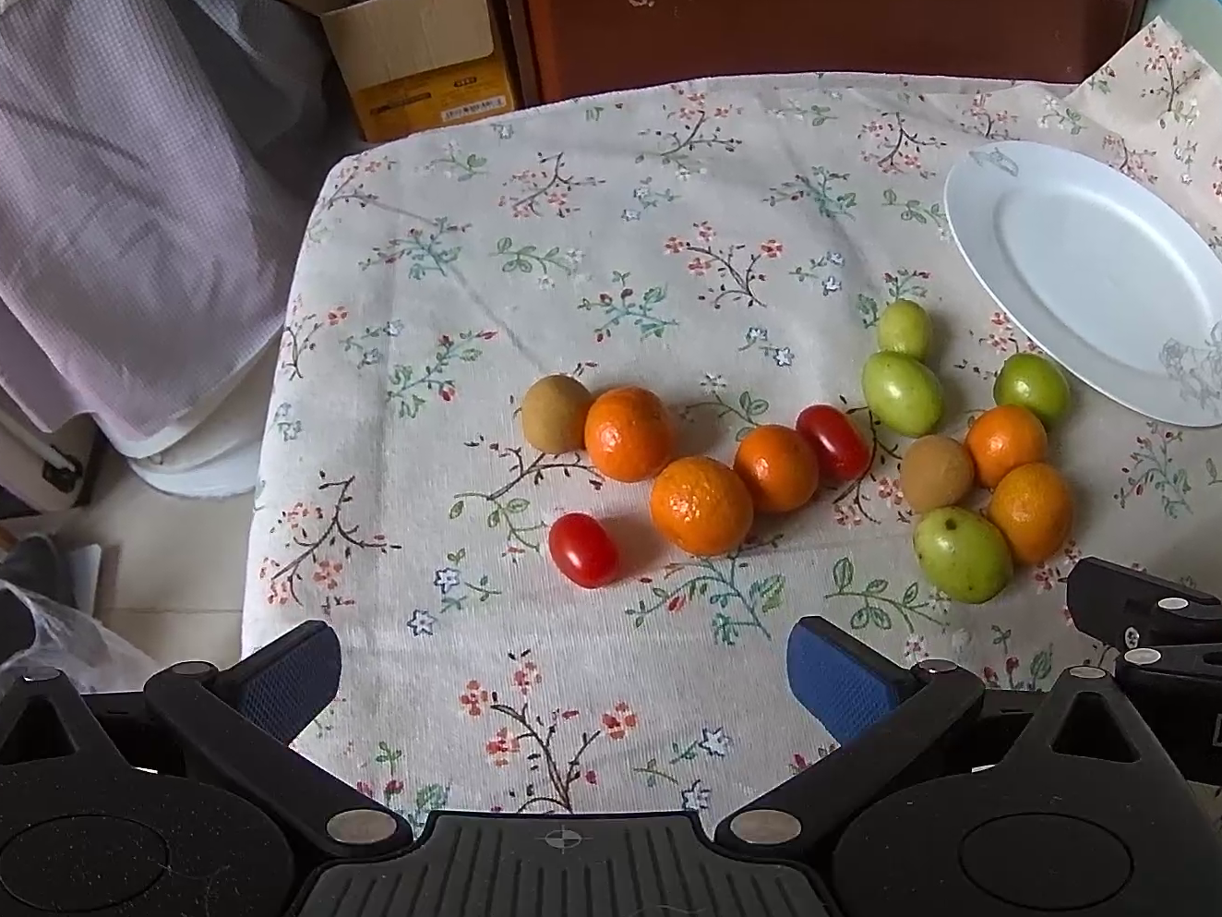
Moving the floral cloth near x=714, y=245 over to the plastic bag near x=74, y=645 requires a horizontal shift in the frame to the left.
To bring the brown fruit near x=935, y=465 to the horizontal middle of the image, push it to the left.
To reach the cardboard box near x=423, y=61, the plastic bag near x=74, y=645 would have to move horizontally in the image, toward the right.
